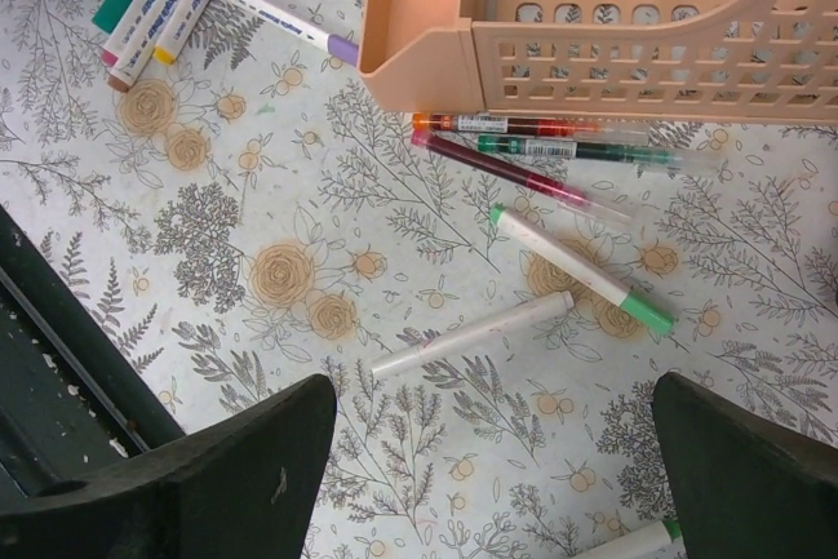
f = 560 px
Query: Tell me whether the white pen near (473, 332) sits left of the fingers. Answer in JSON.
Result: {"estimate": true}
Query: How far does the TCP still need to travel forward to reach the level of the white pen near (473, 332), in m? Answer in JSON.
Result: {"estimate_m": 0.117}
